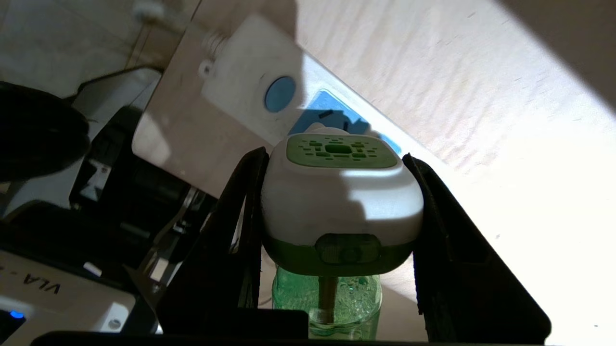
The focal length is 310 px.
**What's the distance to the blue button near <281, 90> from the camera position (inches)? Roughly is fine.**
8 in.

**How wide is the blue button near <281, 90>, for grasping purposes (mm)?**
16 mm.

